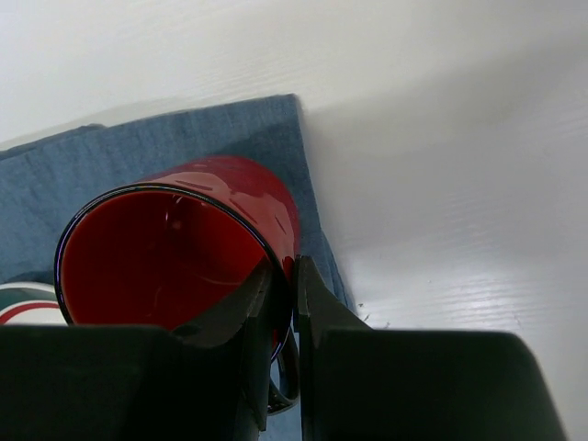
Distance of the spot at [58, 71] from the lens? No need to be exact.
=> Its depth is about 230 mm.
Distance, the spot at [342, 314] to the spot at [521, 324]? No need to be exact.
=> It's about 185 mm.
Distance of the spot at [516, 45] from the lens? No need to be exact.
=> That's 181 mm.
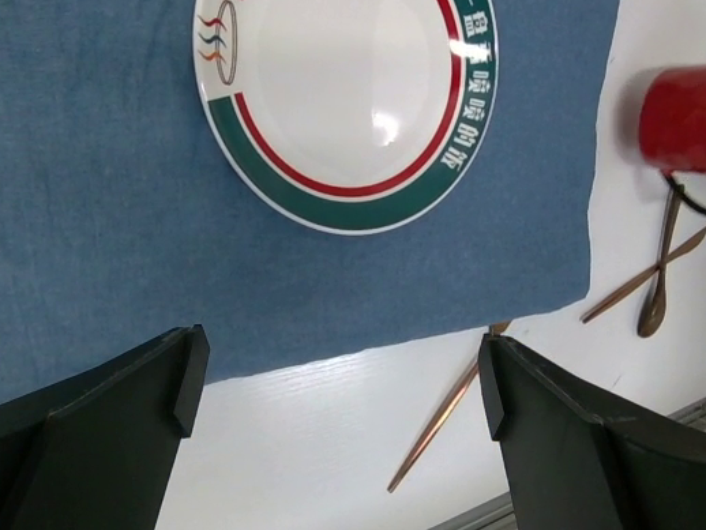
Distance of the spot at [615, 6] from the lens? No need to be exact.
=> Its depth is about 419 mm.
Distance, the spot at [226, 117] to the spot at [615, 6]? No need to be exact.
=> It's about 327 mm.
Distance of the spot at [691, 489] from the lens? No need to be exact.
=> That's 56 mm.
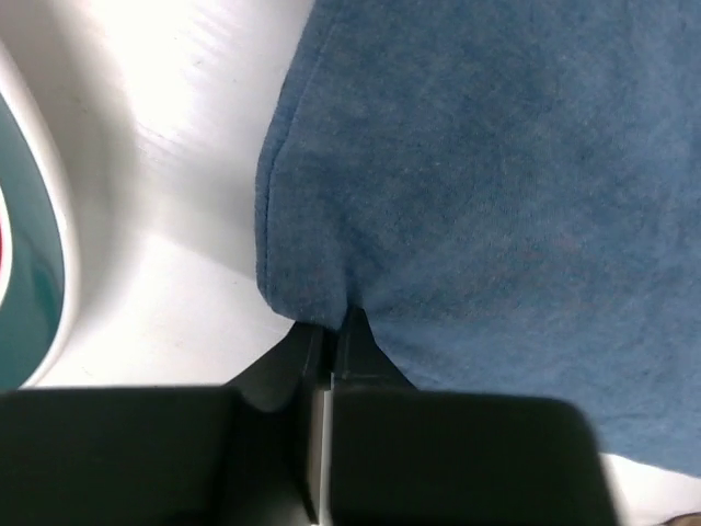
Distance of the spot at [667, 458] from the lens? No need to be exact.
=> Its depth is about 225 mm.
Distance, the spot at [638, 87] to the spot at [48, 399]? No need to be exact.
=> It's about 134 mm.
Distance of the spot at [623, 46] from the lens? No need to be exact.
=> That's 101 mm.
